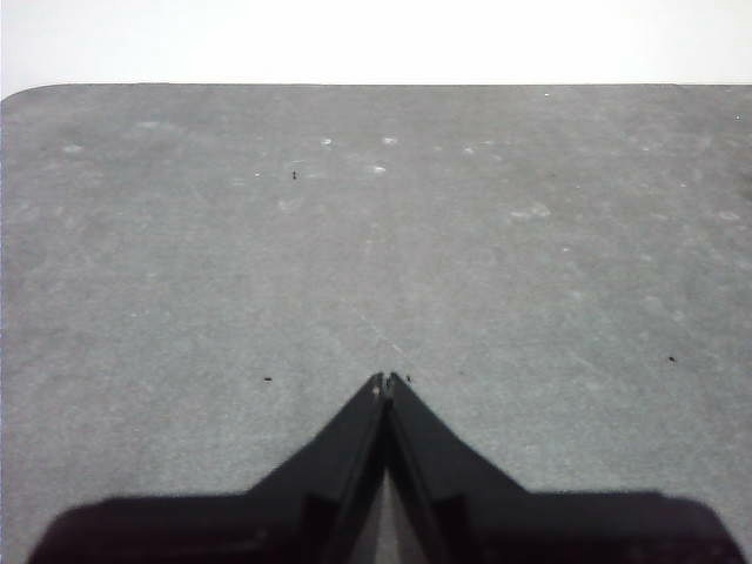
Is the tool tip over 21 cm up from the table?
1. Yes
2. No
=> 2
